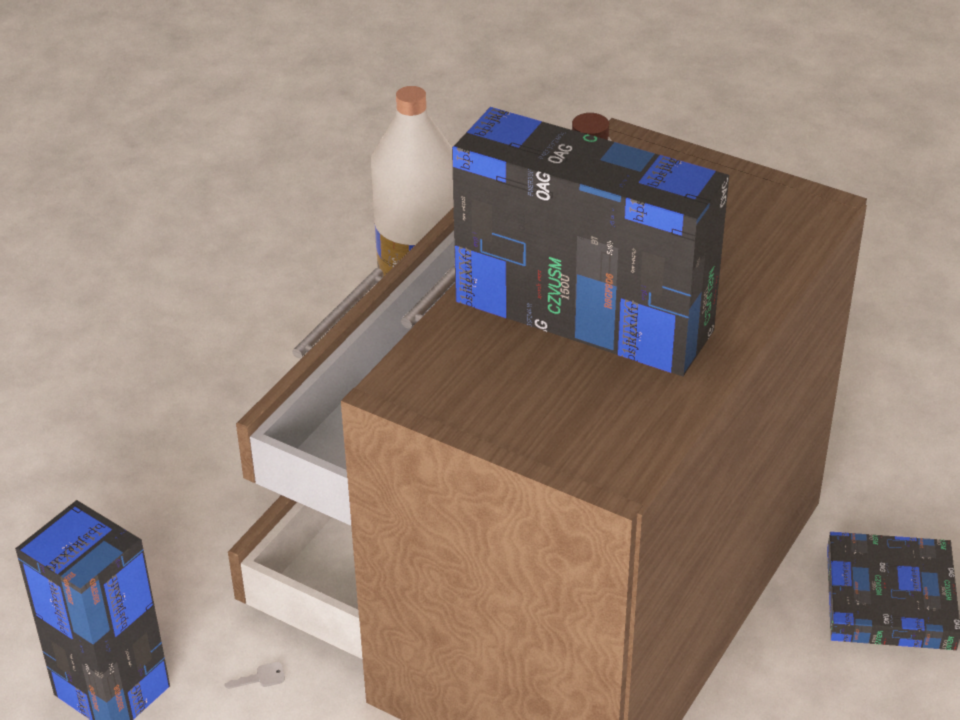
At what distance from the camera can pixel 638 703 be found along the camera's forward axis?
1.470 meters

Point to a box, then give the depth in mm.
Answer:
(588, 238), 1371 mm

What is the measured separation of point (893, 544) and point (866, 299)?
0.401m

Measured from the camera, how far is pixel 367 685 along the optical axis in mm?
1620

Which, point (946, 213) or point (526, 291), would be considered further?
point (946, 213)

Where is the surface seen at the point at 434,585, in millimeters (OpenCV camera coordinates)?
(-37, 182, 1474)

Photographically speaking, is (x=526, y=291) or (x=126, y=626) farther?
(x=126, y=626)

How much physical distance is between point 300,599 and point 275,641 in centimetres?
6.8

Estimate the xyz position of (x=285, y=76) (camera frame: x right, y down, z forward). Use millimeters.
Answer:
(-257, -375, 2415)

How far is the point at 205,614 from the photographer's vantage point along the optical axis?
1719 mm

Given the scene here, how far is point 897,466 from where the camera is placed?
1.857m

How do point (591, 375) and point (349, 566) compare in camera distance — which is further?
point (349, 566)

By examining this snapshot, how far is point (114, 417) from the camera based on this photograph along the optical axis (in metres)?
1.924

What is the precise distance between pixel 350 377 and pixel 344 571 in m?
0.203

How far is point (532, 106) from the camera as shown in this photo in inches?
92.71

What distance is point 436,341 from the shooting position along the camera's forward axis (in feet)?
4.744

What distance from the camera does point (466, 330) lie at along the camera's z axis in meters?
1.456

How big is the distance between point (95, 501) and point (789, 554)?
690 millimetres
